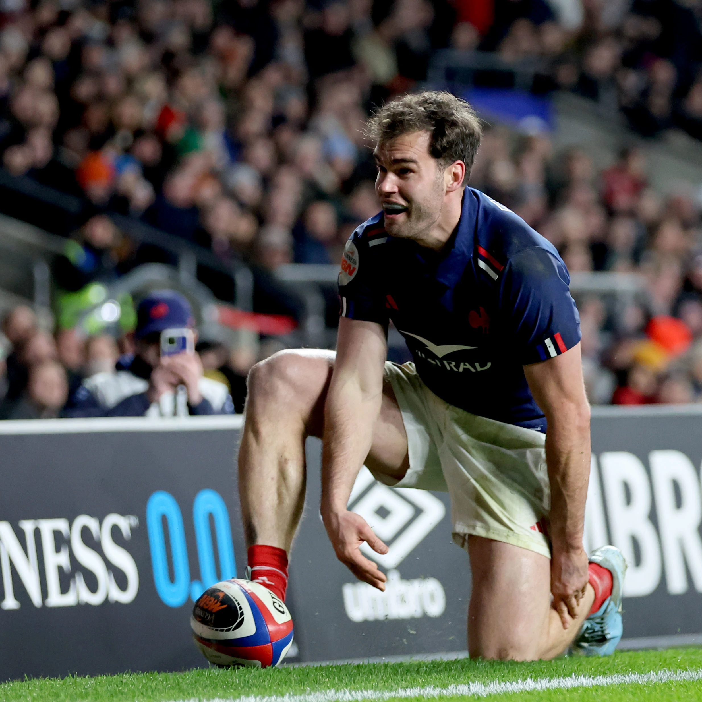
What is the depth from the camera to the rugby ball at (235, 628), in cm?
813.3
